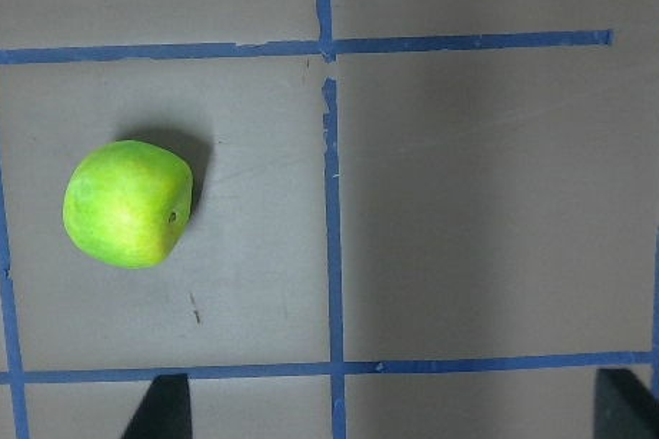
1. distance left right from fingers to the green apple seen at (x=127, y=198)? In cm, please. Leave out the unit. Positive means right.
-14.1
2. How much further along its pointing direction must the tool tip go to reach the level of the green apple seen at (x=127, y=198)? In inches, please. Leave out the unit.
9.5
